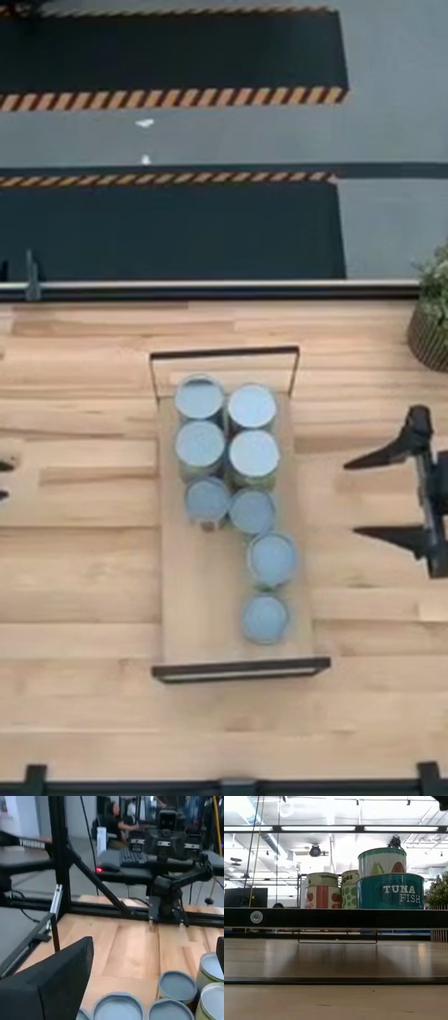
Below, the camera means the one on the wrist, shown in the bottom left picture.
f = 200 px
Q: how do i move the hand so it points straight at the cans seen at column 178, row 986, left/right and up/down
[centimeters]
A: 5 right; 18 down
